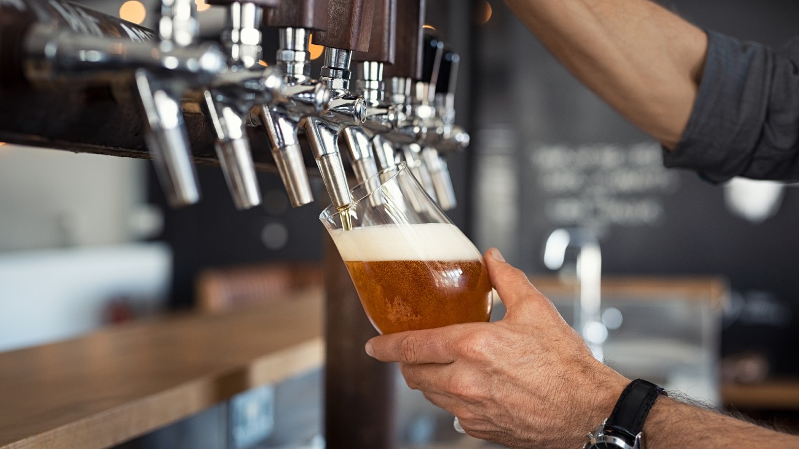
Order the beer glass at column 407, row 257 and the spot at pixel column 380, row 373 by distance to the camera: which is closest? The beer glass at column 407, row 257
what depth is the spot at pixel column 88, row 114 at 60.2 centimeters
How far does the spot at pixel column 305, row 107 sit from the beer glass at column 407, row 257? 12.9 centimeters
